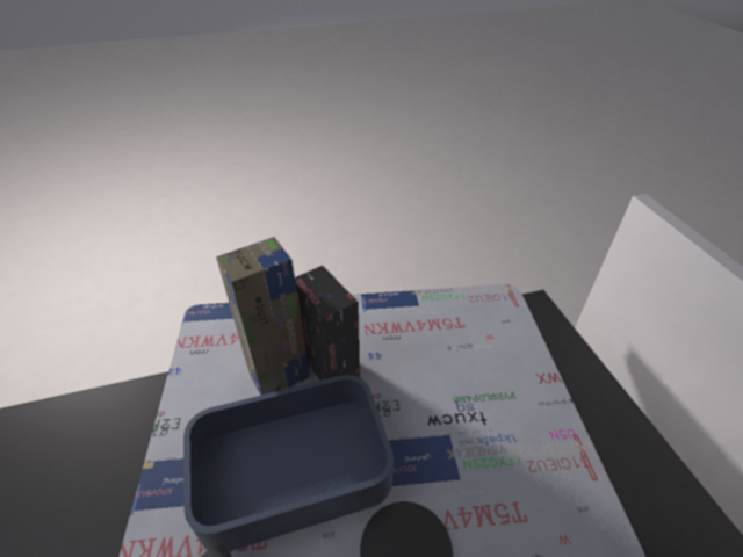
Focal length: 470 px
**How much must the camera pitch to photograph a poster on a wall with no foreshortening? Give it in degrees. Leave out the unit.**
43

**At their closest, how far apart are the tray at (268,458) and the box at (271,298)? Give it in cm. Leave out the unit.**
3

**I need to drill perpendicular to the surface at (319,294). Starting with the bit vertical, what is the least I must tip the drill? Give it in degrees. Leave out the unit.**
0

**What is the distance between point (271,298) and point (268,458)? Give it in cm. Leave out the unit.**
18

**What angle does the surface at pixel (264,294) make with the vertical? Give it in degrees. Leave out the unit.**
0

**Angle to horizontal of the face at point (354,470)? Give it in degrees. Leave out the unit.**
0

